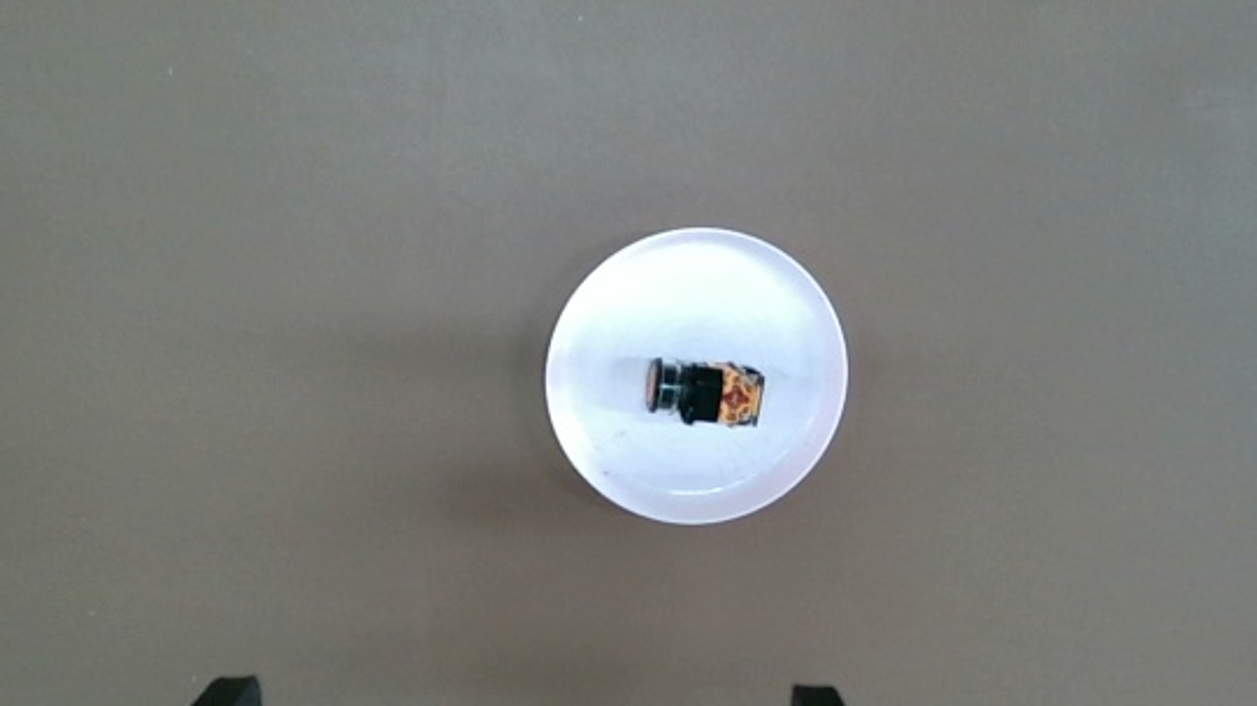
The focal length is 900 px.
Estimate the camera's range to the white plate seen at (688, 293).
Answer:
about 55.7 cm
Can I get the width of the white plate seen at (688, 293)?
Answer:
about 18.7 cm
